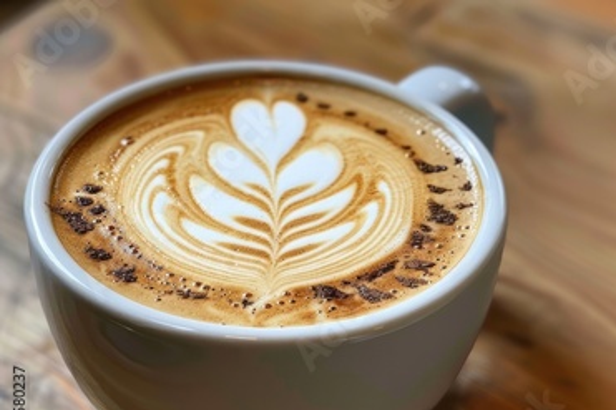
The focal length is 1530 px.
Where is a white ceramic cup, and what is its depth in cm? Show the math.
Position in the image: (288, 367)
Endpoints: (78, 384), (500, 258)
Size in pixels = sqrt((500 - 78)**2 + (384 - 258)**2) = 440 px
True size ~ 9.4 cm
Depth = focal length * true size / size in pixels = 1530 * 9.4 / 440 = 32.7 cm
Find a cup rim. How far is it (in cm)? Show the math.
Position in the image: (248, 332)
Endpoints: (25, 203), (503, 219)
Size in pixels = sqrt((503 - 25)**2 + (219 - 203)**2) = 478 px
True size ~ 10.4 cm
Depth = focal length * true size / size in pixels = 1530 * 10.4 / 478 = 33.3 cm
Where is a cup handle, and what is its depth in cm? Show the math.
Position in the image: (455, 98)
Endpoints: (415, 72), (495, 125)
Size in pixels = sqrt((495 - 415)**2 + (125 - 72)**2) = 96 px
True size ~ 2.5 cm
Depth = focal length * true size / size in pixels = 1530 * 2.5 / 96 = 39.8 cm
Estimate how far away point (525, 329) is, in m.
0.411
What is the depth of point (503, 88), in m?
0.498
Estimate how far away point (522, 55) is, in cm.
51.3
